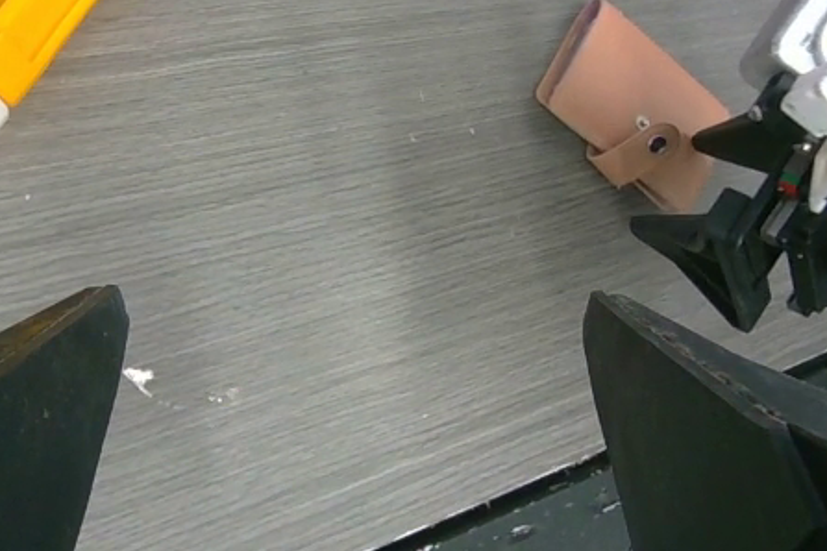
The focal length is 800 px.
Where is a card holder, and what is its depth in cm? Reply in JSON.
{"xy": [631, 93], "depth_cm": 42.4}
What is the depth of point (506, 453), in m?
0.380
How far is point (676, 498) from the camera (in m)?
0.105
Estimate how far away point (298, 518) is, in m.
0.335
